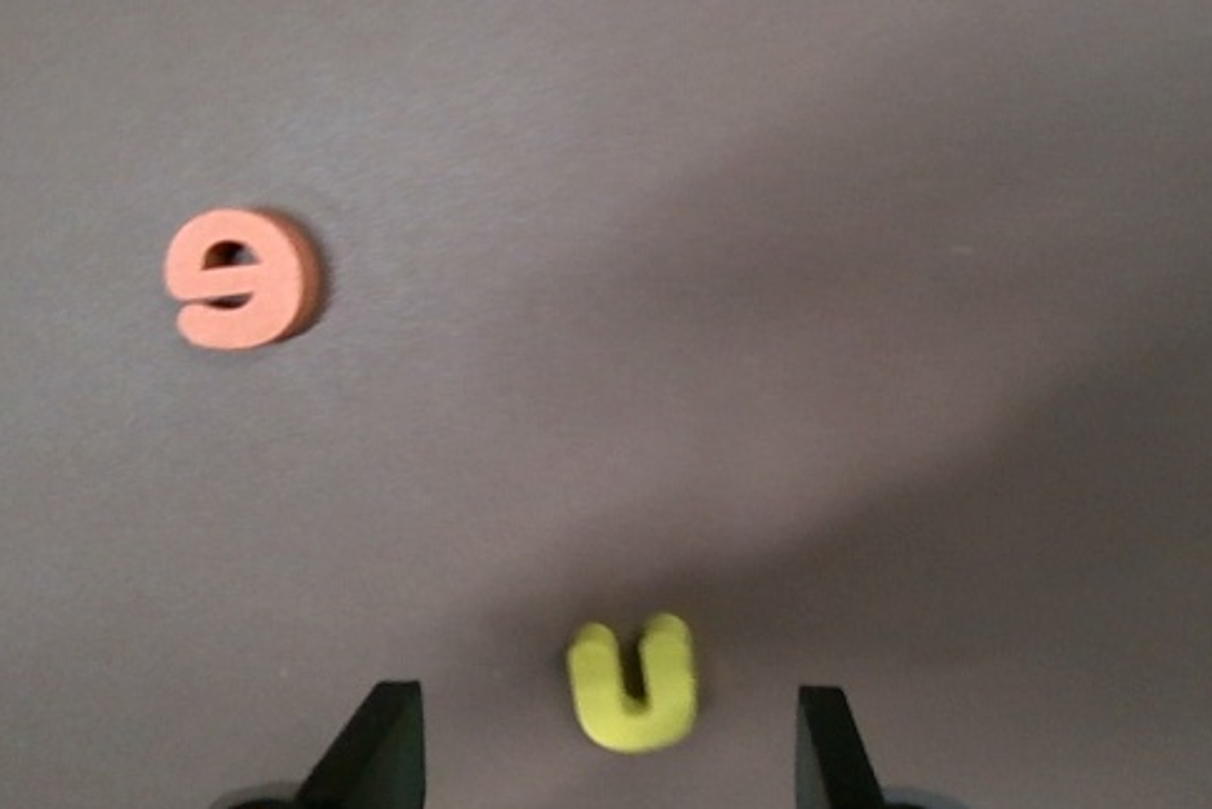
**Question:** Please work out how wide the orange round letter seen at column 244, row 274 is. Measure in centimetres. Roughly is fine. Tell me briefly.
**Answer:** Probably around 3 centimeters.

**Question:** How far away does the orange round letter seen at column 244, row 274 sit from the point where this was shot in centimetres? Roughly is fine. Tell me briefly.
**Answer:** About 18 centimeters.

